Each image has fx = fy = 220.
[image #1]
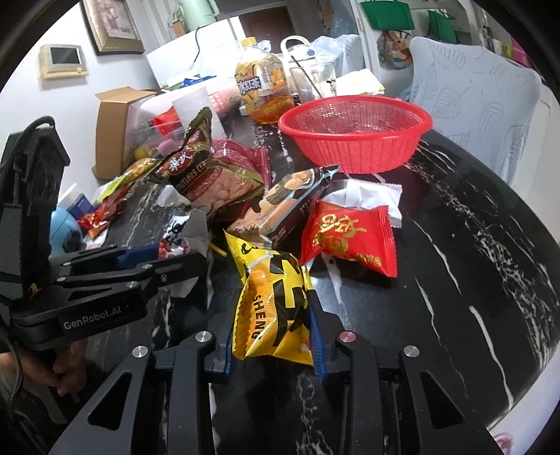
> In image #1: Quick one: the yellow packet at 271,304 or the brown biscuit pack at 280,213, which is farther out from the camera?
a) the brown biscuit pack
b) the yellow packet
a
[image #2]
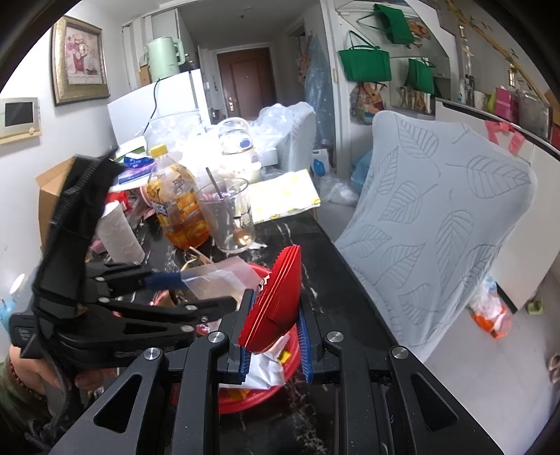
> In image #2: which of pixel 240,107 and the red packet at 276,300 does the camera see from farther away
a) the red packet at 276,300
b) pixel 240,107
b
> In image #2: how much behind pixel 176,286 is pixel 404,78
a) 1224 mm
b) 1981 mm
a
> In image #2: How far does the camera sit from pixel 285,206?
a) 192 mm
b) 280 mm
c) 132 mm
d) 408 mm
d
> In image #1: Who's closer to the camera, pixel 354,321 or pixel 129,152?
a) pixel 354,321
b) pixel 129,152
a
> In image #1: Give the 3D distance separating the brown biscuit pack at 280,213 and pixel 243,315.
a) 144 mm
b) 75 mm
b
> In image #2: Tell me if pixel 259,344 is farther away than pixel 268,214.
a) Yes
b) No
b
